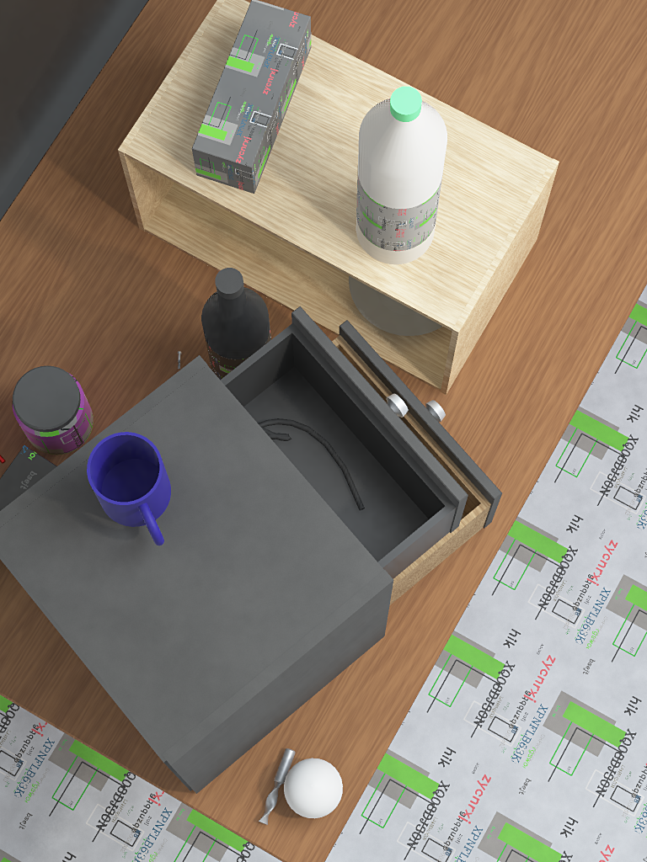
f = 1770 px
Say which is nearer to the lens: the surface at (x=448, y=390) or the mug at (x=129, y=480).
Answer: mug at (x=129, y=480)
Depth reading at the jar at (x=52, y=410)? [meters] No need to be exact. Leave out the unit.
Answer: 2.0
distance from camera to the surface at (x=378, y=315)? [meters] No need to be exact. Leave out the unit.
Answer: 2.2
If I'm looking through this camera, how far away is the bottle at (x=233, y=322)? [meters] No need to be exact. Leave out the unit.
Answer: 1.9
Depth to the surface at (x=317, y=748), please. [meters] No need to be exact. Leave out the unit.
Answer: 2.0
